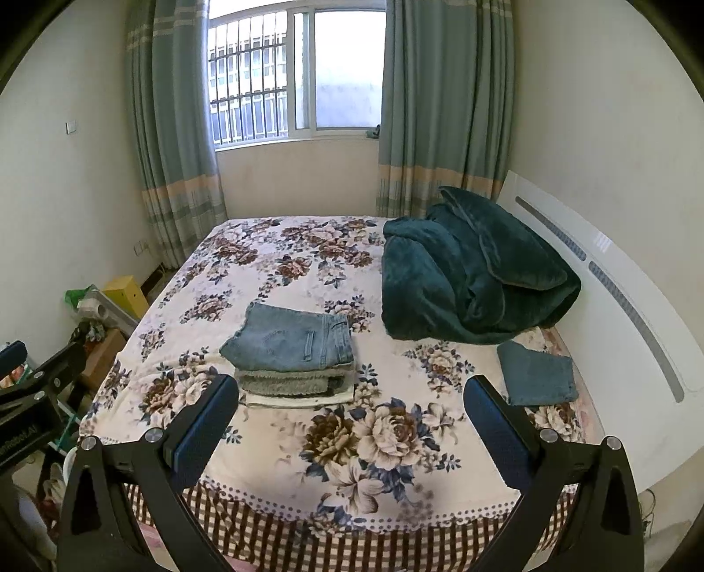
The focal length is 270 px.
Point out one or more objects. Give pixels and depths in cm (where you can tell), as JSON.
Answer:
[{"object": "white headboard", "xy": [616, 299]}, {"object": "smaller blue folded cloth", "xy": [537, 374], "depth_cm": 74.8}]

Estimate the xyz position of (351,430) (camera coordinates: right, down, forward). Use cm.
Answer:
(0.4, 35.0, 66.3)

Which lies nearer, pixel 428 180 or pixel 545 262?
pixel 545 262

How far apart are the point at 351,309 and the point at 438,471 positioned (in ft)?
2.152

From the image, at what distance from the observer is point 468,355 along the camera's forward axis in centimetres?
86.3

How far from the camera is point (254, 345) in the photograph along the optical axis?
63.7 cm

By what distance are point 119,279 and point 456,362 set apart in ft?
6.894

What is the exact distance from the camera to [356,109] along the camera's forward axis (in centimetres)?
152.5

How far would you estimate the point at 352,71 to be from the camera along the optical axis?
1.337 m

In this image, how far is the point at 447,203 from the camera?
3.900ft

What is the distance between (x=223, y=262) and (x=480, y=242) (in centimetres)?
120.4

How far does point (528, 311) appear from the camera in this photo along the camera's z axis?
87.0cm

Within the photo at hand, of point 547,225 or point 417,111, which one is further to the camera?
point 417,111

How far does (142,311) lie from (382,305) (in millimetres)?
1692

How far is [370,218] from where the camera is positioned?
162.4 cm

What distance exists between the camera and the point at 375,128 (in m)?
1.553

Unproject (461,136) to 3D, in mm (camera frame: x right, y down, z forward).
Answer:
(708, -1038, 1385)

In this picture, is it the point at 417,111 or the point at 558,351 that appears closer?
the point at 558,351
